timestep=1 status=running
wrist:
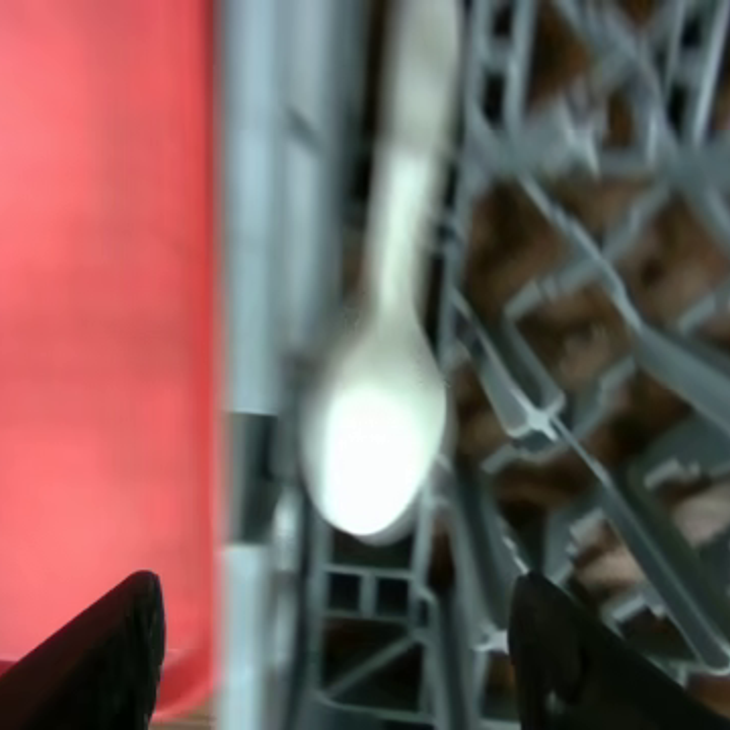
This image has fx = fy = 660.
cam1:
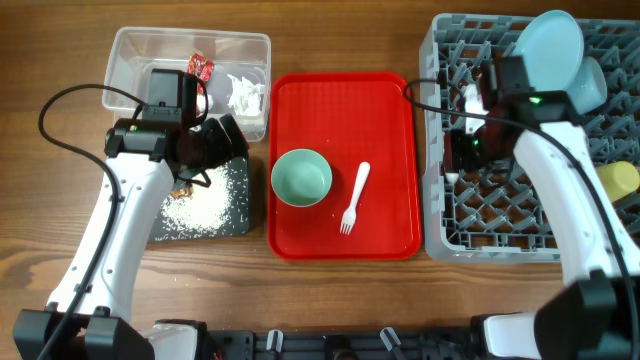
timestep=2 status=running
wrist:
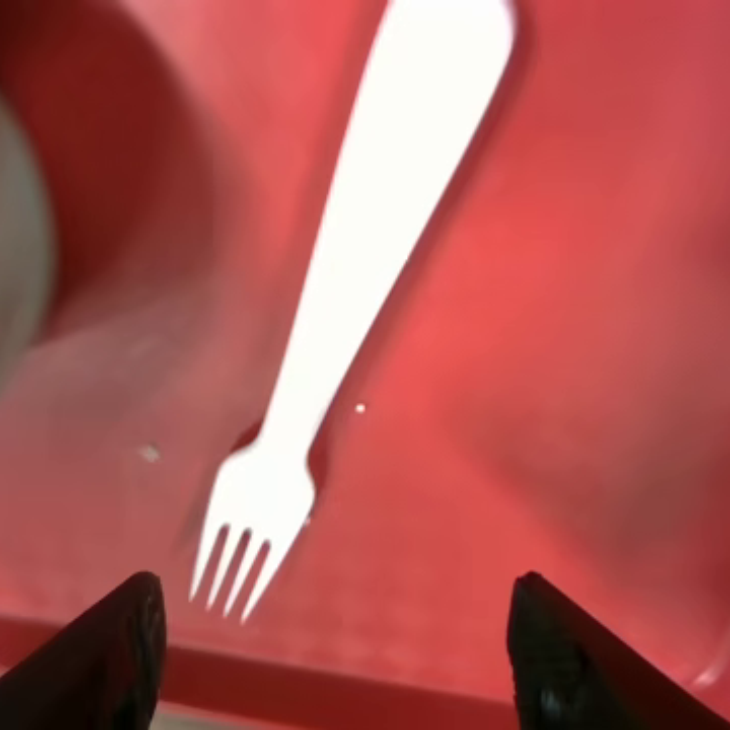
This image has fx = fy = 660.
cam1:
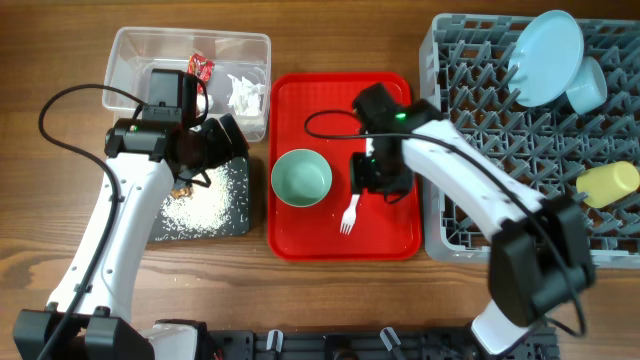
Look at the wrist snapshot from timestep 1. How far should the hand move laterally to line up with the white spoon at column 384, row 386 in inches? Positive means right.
+0.5
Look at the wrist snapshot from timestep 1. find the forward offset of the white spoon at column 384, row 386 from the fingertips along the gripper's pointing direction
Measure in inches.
3.1
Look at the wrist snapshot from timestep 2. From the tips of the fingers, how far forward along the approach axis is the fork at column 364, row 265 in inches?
2.1
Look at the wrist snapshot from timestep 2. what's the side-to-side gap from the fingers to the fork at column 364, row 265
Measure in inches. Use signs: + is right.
+0.2
